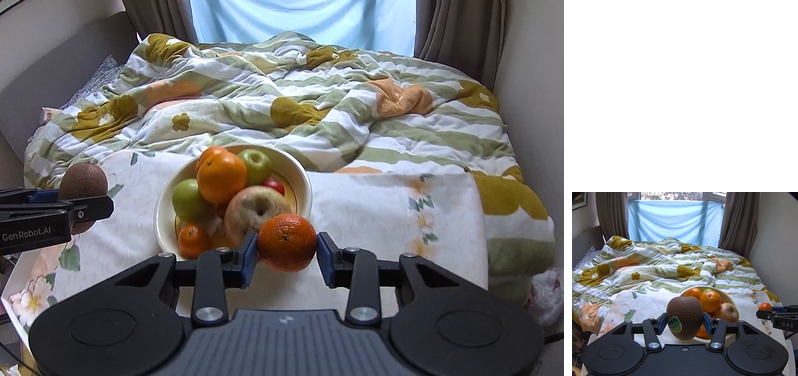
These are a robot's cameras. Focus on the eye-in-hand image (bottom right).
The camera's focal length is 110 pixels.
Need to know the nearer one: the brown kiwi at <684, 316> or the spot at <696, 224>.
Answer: brown kiwi at <684, 316>
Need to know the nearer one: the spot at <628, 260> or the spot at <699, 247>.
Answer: spot at <628, 260>
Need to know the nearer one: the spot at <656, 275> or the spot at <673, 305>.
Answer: spot at <673, 305>
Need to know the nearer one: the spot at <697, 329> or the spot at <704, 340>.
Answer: spot at <697, 329>
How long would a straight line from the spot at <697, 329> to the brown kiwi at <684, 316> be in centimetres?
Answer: 2.5
